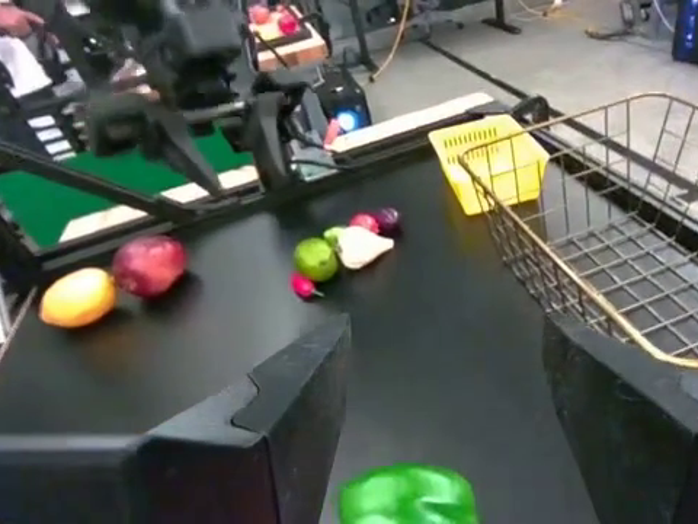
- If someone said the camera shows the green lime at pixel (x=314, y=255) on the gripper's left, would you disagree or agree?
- agree
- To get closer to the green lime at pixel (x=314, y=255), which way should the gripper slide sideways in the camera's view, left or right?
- left
